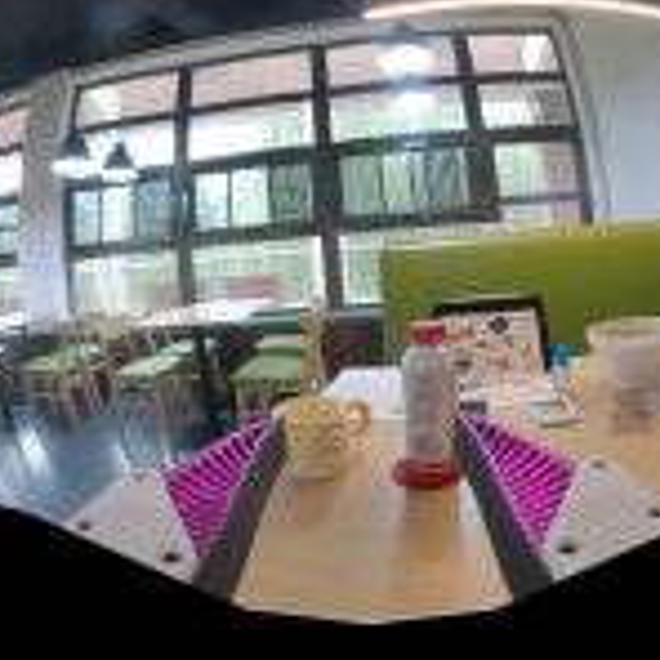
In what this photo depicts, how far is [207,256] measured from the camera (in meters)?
3.12

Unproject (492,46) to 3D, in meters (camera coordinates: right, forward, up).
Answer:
(1.329, 2.408, 2.340)

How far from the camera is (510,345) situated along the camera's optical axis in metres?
0.90

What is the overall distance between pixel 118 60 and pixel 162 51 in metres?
0.52

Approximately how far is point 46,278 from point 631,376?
3.90 metres

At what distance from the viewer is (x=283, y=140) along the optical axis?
9.359 ft

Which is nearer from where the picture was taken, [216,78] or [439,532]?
[439,532]

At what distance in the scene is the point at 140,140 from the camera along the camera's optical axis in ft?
9.83

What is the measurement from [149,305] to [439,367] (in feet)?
10.80

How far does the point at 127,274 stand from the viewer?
3228mm

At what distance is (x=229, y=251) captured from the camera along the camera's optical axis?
3095mm

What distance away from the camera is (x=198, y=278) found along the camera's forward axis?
3.16m

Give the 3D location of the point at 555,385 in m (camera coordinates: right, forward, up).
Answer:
(0.475, 0.733, -0.136)

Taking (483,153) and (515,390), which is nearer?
(515,390)

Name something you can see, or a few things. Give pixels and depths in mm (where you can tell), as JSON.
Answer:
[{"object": "white bowl", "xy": [639, 350], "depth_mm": 540}, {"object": "cup", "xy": [323, 434]}, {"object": "bottle", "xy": [430, 394], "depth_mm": 480}]

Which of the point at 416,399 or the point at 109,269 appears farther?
the point at 109,269

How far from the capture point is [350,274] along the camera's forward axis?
116.61 inches

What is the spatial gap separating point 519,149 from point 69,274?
13.874ft
